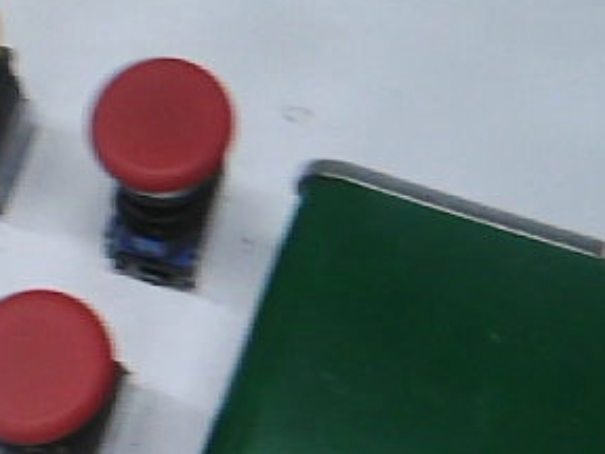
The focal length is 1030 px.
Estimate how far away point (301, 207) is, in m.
0.27
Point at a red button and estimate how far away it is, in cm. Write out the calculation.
Pixel: (160, 127)
Edges: (93, 126), (232, 126)
Span in pixels = 232 - 93 = 139 px
Physical span ~ 3.5 cm
Depth = focal length * physical span / span in pixels = 1030 * 3.5 / 139 = 25.9 cm
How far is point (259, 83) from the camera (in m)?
0.35
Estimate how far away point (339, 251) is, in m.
0.26
